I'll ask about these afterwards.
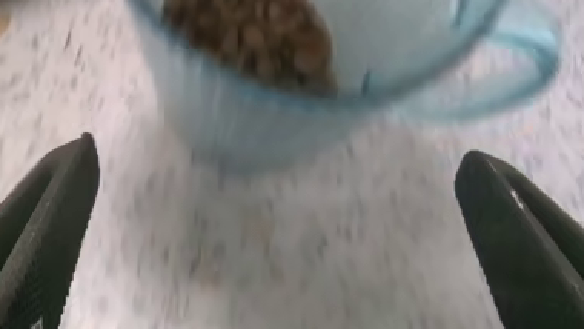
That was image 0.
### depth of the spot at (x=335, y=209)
roughly 20.3 cm

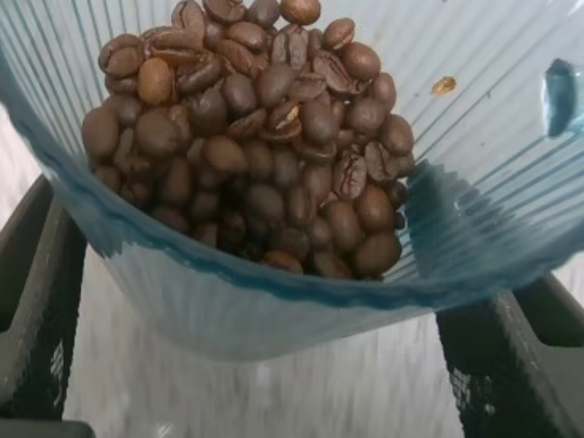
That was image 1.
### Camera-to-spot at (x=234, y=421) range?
roughly 18.4 cm

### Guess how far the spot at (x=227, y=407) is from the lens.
roughly 18.5 cm

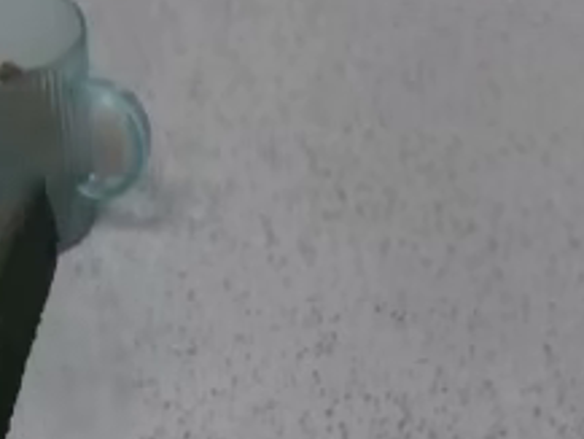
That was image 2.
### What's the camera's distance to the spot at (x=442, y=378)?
roughly 38.7 cm

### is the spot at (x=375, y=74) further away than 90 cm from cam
no

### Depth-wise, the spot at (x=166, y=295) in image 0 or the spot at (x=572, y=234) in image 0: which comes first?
the spot at (x=572, y=234) in image 0

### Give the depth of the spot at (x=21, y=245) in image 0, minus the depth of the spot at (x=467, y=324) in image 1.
-2.1 cm

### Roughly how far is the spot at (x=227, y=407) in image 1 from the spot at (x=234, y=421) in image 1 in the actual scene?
roughly 0.5 cm

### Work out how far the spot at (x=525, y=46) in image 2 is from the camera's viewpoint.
roughly 59.4 cm

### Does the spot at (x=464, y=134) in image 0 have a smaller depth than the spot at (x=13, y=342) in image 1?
no

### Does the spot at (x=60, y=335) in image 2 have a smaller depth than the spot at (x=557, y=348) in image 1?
no

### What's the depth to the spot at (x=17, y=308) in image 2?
roughly 11.0 cm

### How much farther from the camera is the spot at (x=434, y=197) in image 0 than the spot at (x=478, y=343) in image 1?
11.4 cm

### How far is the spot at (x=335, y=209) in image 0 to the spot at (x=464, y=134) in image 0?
roughly 6.7 cm

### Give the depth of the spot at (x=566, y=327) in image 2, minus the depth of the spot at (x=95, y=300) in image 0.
23.7 cm

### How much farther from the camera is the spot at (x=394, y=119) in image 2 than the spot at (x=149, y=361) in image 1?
34.3 cm

